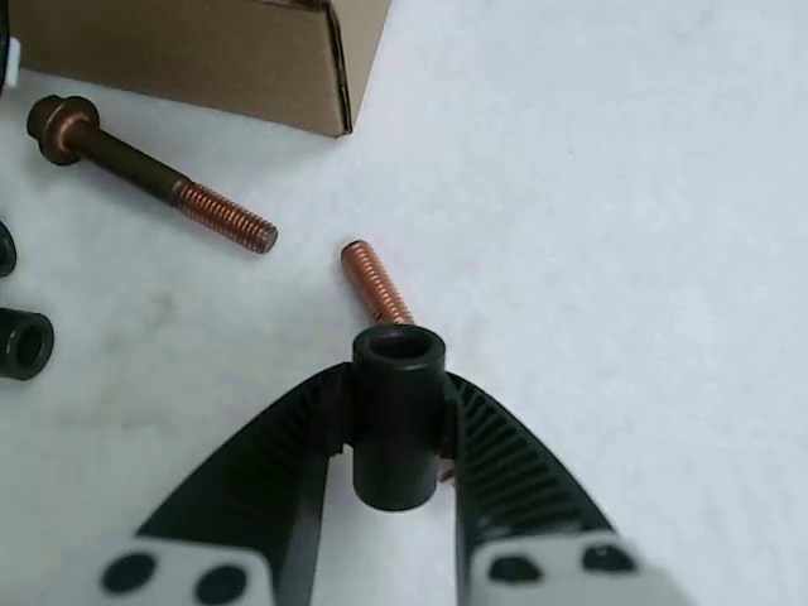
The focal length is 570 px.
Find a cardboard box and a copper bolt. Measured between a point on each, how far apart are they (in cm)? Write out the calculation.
Cardboard box: at (287, 62), depth: about 14.3 cm
Copper bolt: at (66, 125), depth: about 15.7 cm
Offset across the image: about 6.5 cm
Depth offset = 15.7 - 14.3 = 1.4 cm
Distance = sqrt(offset across the image^2 + depth offset^2) = sqrt(6.5^2 + 1.4^2) = 6.6 cm
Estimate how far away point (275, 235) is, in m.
0.160
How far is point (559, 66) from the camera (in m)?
0.182
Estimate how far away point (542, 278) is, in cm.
16.4
